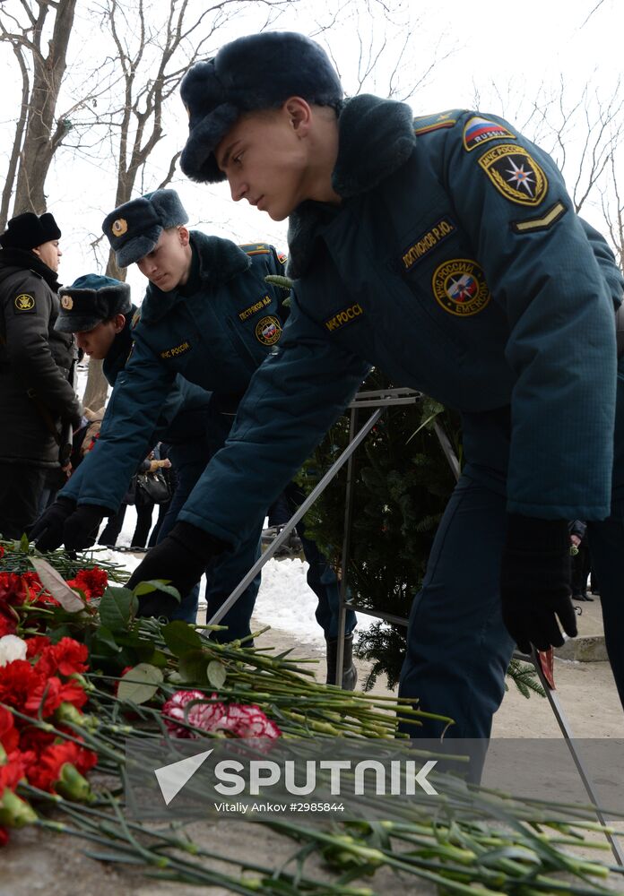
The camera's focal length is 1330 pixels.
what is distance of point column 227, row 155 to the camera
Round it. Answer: 226 centimeters from the camera.
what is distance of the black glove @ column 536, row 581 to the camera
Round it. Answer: 196 centimeters from the camera.
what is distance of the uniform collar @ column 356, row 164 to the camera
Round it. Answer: 219 centimeters from the camera.
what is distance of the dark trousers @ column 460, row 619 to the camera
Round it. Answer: 232 centimeters from the camera.
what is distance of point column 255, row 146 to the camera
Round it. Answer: 223 centimeters from the camera.
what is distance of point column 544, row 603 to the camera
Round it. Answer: 197 centimeters from the camera.
